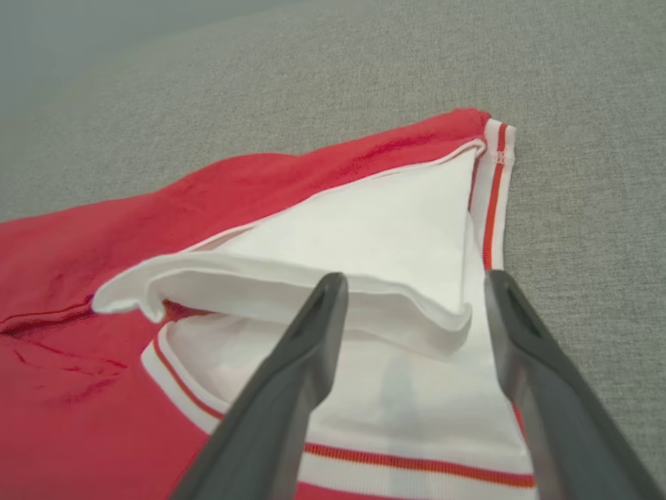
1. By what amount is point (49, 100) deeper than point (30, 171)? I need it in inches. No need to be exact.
approximately 3 inches
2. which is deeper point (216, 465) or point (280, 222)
point (280, 222)
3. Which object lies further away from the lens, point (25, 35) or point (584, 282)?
point (25, 35)
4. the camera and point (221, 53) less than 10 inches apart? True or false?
false
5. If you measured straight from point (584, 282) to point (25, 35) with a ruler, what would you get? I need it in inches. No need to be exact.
approximately 42 inches
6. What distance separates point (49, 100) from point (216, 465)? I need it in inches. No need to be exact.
approximately 18 inches
